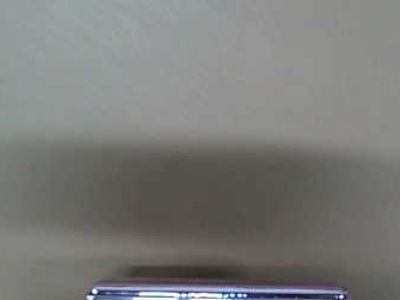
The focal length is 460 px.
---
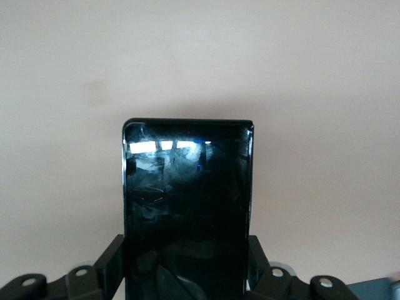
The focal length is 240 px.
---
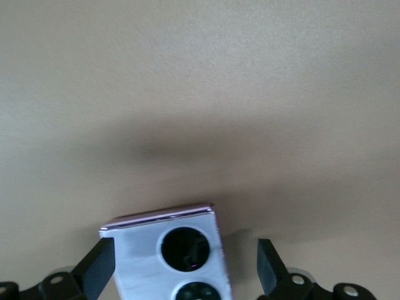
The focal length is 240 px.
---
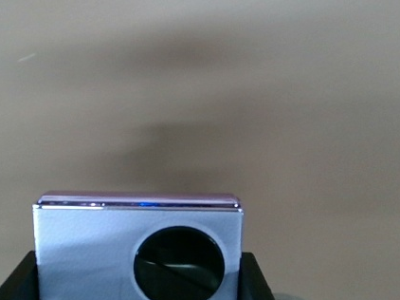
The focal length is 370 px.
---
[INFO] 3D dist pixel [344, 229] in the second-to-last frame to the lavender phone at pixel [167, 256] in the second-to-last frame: 11.9 centimetres
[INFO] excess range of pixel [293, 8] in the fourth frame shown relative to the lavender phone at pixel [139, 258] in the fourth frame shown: 11.1 centimetres
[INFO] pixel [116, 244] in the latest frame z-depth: 12.5 centimetres
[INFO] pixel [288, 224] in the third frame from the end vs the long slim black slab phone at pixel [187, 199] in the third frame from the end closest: the long slim black slab phone at pixel [187, 199] in the third frame from the end
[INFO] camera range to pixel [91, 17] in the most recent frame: 23.8 centimetres
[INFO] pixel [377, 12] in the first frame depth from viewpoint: 15.5 centimetres
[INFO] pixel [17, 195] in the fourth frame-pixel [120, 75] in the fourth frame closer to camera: pixel [120, 75] in the fourth frame
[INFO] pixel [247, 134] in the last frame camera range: 27.1 centimetres
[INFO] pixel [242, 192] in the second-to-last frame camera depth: 15.8 centimetres
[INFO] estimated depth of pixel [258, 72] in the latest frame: 25.4 centimetres
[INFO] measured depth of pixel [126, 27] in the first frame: 15.3 centimetres
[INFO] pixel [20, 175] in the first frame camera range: 15.7 centimetres
